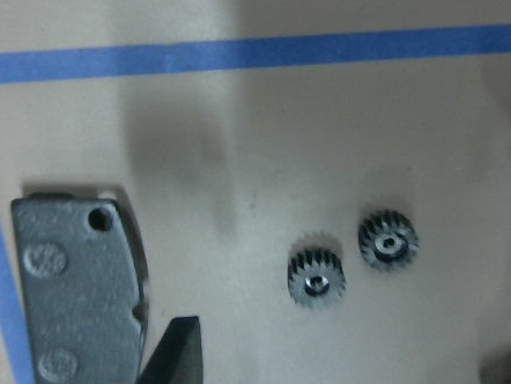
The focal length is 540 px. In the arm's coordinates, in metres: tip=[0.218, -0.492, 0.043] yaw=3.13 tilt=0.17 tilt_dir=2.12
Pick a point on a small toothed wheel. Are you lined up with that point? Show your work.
Small toothed wheel: at (387, 237)
Going straight down, the gripper lands at: (340, 249)
Offset right in the picture ≈ 0.016 m
Offset up in the picture ≈ 0.008 m
Picture right, in the arm's axes = (cos(yaw), sin(yaw)) = (cos(3.13), sin(3.13)) = (-1.000, 0.012)
Picture up, in the arm's axes = (-sin(yaw), cos(yaw)) = (-0.012, -1.000)
Move = offset right × picture right + offset up × picture up = 0.016 × (-1.000, 0.012) + 0.008 × (-0.012, -1.000) = (-0.016, -0.008) m
Target = tip + move = (0.218, -0.492) + (-0.016, -0.008) = (0.202, -0.500) m
Length of the move = √((-0.016)² + (-0.008)²) = 0.018 m
Lined up (within 0.02 m)? 0.018 < 0.02, so yes
